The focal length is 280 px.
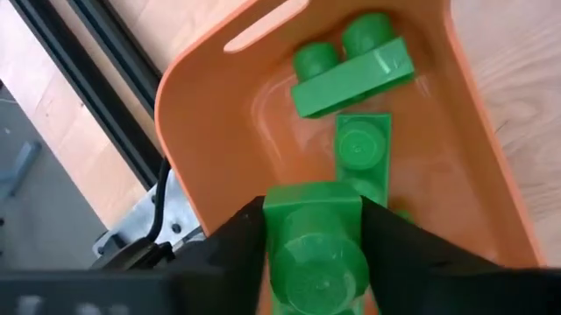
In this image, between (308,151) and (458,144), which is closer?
(458,144)

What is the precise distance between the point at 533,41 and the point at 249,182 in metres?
0.179

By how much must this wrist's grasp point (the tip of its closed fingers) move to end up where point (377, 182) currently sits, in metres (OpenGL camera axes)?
(0.041, 0.007, -0.045)

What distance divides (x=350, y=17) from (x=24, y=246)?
3103 mm

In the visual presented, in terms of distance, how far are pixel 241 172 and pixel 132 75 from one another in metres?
0.126

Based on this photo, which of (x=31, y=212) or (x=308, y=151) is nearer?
(x=308, y=151)

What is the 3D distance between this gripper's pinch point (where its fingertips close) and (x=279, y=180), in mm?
108

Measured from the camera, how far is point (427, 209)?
186mm

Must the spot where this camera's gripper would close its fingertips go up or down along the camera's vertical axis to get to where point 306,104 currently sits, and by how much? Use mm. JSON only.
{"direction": "up", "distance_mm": 51}

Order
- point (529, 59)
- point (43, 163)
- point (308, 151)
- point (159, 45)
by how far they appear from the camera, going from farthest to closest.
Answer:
point (43, 163) > point (159, 45) > point (308, 151) > point (529, 59)

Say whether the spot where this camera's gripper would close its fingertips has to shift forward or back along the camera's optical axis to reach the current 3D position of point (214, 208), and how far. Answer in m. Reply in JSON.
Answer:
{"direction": "forward", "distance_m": 0.058}

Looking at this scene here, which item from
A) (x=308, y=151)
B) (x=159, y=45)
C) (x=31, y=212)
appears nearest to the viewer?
(x=308, y=151)

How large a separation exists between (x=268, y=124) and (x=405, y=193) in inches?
4.18

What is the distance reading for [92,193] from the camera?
0.323 meters

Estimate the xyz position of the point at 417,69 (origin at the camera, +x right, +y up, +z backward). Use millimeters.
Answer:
(78, 53, -164)

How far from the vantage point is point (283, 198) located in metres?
0.090

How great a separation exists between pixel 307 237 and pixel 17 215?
2990 mm

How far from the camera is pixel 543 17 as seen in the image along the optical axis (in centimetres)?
14.1

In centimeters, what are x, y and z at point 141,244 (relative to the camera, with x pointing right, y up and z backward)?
(-7.3, -4.3, -14.6)

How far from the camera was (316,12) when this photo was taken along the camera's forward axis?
0.442 ft

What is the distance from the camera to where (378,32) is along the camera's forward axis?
0.468 ft

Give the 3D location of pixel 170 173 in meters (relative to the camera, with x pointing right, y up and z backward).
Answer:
(-0.090, -0.010, -0.226)

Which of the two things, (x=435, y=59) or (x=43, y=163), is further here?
(x=43, y=163)

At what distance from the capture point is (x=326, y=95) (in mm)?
154

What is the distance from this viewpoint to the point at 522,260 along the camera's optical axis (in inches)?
5.69

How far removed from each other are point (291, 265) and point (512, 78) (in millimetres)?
163

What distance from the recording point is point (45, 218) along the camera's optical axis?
2.037 metres
